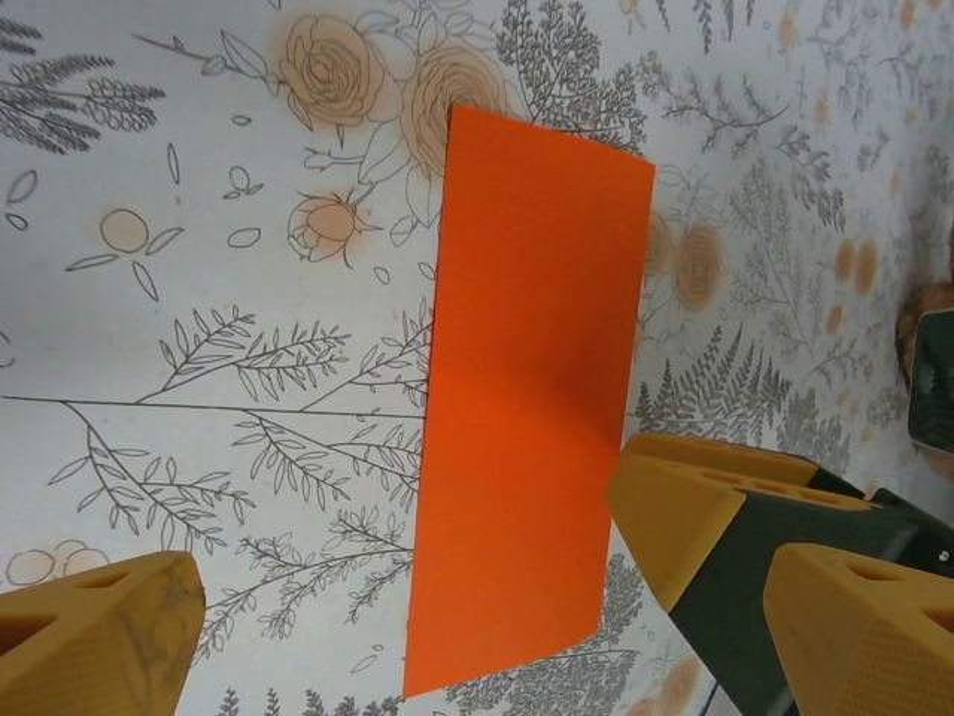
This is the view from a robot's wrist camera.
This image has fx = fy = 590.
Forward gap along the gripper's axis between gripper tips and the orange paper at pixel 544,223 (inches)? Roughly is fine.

5 in.

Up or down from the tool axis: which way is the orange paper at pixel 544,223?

Up.

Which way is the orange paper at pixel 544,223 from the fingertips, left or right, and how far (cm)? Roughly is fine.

Right by 2 cm.

